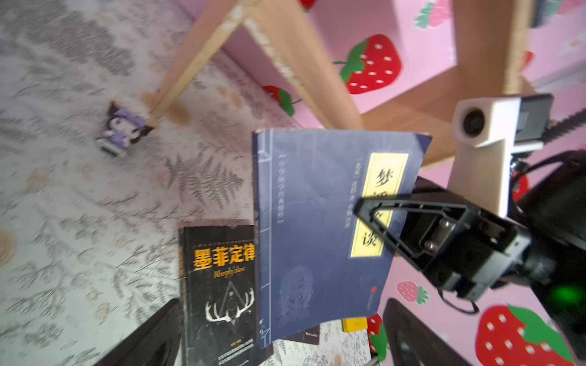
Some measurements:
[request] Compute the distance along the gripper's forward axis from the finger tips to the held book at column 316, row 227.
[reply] 0.075 m
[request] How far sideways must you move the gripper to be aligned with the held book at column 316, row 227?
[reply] right: 0.028 m
